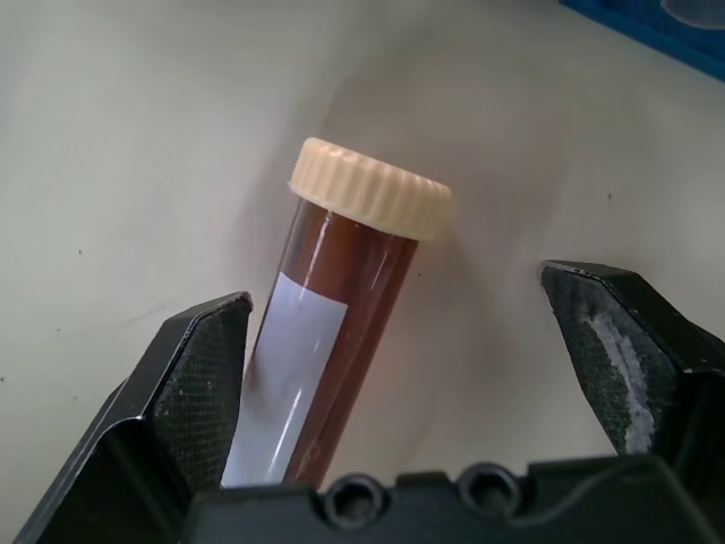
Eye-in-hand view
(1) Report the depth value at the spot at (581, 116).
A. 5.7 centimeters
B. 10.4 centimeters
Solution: B. 10.4 centimeters
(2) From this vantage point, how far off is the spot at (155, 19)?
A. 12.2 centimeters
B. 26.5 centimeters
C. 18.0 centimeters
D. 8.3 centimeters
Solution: A. 12.2 centimeters
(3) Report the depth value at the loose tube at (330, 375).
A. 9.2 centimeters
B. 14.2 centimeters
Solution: A. 9.2 centimeters
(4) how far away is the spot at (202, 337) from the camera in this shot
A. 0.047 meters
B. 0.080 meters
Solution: B. 0.080 meters
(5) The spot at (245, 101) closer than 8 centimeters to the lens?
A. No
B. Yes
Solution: A. No
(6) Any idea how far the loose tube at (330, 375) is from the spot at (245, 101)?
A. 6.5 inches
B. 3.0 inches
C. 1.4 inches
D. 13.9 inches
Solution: B. 3.0 inches
